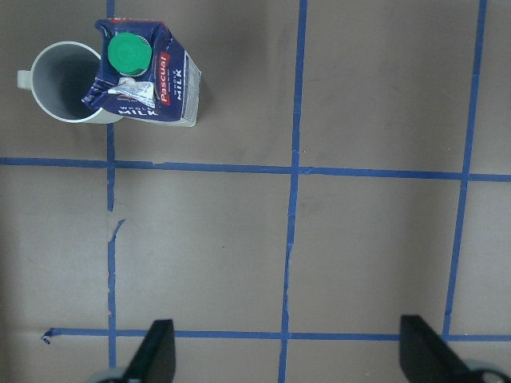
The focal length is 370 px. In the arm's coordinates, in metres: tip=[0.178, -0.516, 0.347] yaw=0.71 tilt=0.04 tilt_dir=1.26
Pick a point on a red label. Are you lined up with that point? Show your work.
Red label: pixel (164, 60)
Going straight down, the gripper lands at: (259, 215)
Gap right in the image ~ -0.084 m
Gap up in the image ~ 0.157 m
Image right, in the arm's axes = (cos(yaw), sin(yaw)) = (cos(0.71), sin(0.71)) = (0.758, 0.652)
Image up, in the arm's axes = (-sin(yaw), cos(yaw)) = (-0.652, 0.758)
Move = gap right * image right + gap up * image up = -0.084 * (0.758, 0.652) + 0.157 * (-0.652, 0.758) = (-0.166, 0.064) m
Target = tip + move = (0.178, -0.516) + (-0.166, 0.064) = (0.012, -0.452) m
Distance to move = sqrt((-0.166)**2 + 0.064**2) = 0.178 m
Lined up (within 0.02 m)? 0.178 >= 0.02, so no
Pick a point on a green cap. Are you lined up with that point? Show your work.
Green cap: pixel (130, 52)
Going straight down, the gripper lands at: (259, 215)
Gap right in the image ~ -0.104 m
Gap up in the image ~ 0.158 m
Image right, in the arm's axes = (cos(yaw), sin(yaw)) = (cos(0.71), sin(0.71)) = (0.758, 0.652)
Image up, in the arm's axes = (-sin(yaw), cos(yaw)) = (-0.652, 0.758)
Move = gap right * image right + gap up * image up = -0.104 * (0.758, 0.652) + 0.158 * (-0.652, 0.758) = (-0.182, 0.052) m
Target = tip + move = (0.178, -0.516) + (-0.182, 0.052) = (-0.004, -0.464) m
Distance to move = sqrt((-0.182)**2 + 0.052**2) = 0.189 m
Lined up (within 0.02 m)? 0.189 >= 0.02, so no
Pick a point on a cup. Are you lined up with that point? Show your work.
Cup: pixel (59, 79)
Going straight down, the gripper lands at: (259, 215)
Gap right in the image ~ -0.230 m
Gap up in the image ~ 0.171 m
Image right, in the arm's axes = (cos(yaw), sin(yaw)) = (cos(0.71), sin(0.71)) = (0.758, 0.652)
Image up, in the arm's axes = (-sin(yaw), cos(yaw)) = (-0.652, 0.758)
Move = gap right * image right + gap up * image up = -0.230 * (0.758, 0.652) + 0.171 * (-0.652, 0.758) = (-0.286, -0.020) m
Target = tip + move = (0.178, -0.516) + (-0.286, -0.020) = (-0.108, -0.536) m
Distance to move = sqrt((-0.286)**2 + (-0.020)**2) = 0.287 m
Lined up (within 0.02 m)? 0.287 >= 0.02, so no
